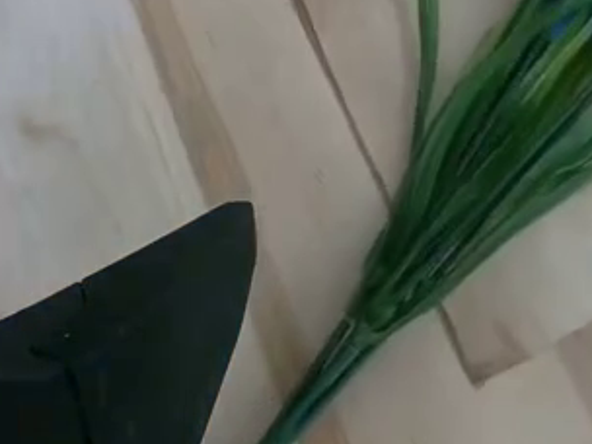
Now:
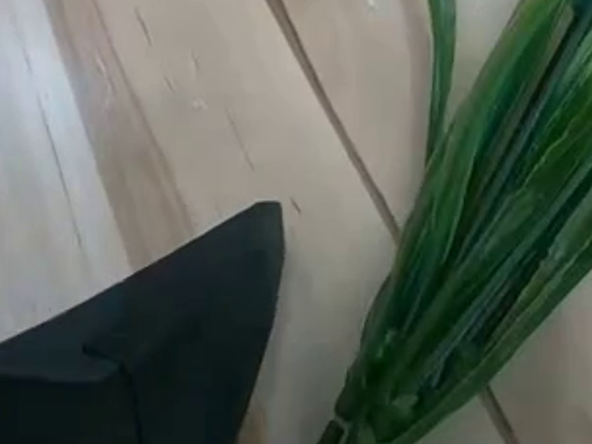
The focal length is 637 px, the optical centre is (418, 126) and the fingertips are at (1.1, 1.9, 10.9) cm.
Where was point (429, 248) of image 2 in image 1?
[408, 216]
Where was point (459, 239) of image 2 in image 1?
[427, 212]
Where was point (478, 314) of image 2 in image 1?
[436, 260]
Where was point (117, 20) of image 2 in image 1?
[191, 32]
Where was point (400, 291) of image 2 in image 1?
[387, 239]
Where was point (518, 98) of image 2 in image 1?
[475, 117]
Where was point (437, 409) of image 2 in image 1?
[409, 314]
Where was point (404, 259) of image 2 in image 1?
[391, 223]
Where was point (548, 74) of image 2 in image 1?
[498, 100]
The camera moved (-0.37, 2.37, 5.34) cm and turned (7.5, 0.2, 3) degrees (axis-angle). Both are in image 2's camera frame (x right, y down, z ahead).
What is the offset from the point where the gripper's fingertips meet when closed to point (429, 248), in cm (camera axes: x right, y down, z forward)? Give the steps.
Match in image 1: (408, 216)
Lens distortion: small
Corrected for the turn = (408, 216) rotated by (-7.5, -0.2, -3) degrees = (413, 304)
Shift in y = 304 - 248 = 56 px
Pixels from centre = 304 - 126 = 178 px
Depth = (focal length * move down - pixels from centre * move ahead) / shift = (637 * 2.37 - 178 * 5.34) / 56 = (1509.69 - 950.52) / 56 = 559.17 / 56 = 10.0 cm
Right of the camera = (x - centre x) * depth / focal length = (429 - 418) * 10.0 / 637 = 0.2 cm
Down from the camera = (y - centre y) * depth / focal length = (248 - 126) * 10.0 / 637 = 1.9 cm
From the fingertips = (right, down, depth) - fingertips = (0.2, 1.9, 10.0) - (1.1, 1.9, 10.9) = (-0.9, 0.0, -0.9) cm
Would closing now pinch that exact spot? yes
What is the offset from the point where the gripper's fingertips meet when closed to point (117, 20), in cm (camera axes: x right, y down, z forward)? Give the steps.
Match in image 1: (191, 32)
Lens distortion: small
Corrected for the turn = (191, 32) rotated by (-7.5, -0.2, -3) degrees = (188, 128)
Shift in y = 128 - 20 = 108 px
Pixels from centre = 128 - 126 = 2 px
Depth = (focal length * move down - pixels from centre * move ahead) / shift = (637 * 2.37 - 2 * 5.34) / 108 = (1509.69 - 10.68) / 108 = 1499.01 / 108 = 13.9 cm
Right of the camera = (x - centre x) * depth / focal length = (117 - 418) * 13.9 / 637 = -6.6 cm
Down from the camera = (y - centre y) * depth / focal length = (20 - 126) * 13.9 / 637 = -2.3 cm
From the fingertips = (right, down, depth) - fingertips = (-6.6, -2.3, 13.9) - (1.1, 1.9, 10.9) = (-7.7, -4.2, 3.0) cm
Would closing now pinch that exact spot? no
